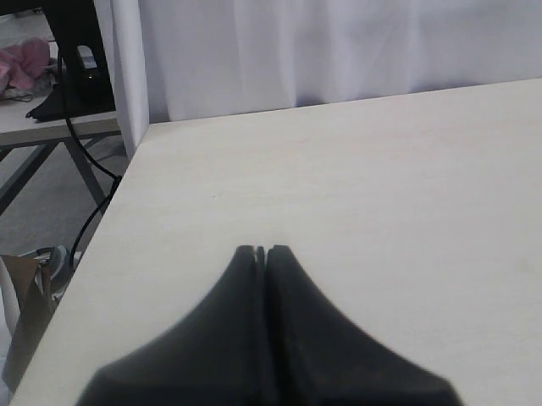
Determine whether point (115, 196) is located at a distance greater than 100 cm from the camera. No
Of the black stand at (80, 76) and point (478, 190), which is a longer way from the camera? The black stand at (80, 76)
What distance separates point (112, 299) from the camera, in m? 0.378 m
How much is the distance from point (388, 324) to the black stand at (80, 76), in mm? 700 mm
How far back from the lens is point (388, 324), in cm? 32.3 cm
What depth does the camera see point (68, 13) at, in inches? 27.7 in
